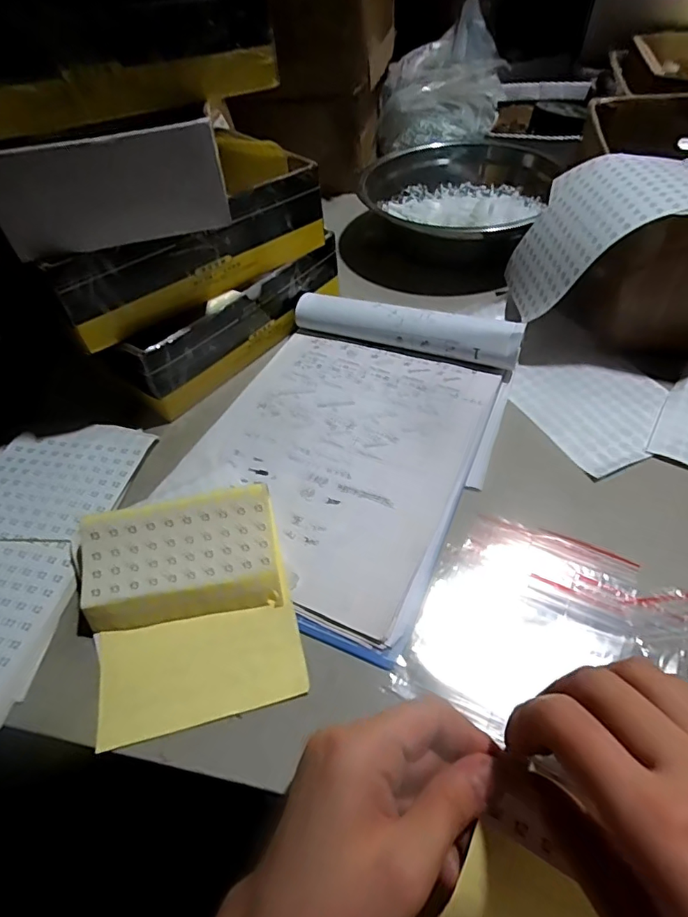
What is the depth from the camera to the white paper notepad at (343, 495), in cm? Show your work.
Edges: (455, 313), (302, 631)
True size parallel to the image plane ≈ 28.8 cm
Size in pixels = √((455 - 302)² + (631 - 313)²) = 353 px
Focal length ≈ 500 px
Distance from the camera = focal length · true size / size in pixels = 500 · 28.8 / 353 = 40.8 cm
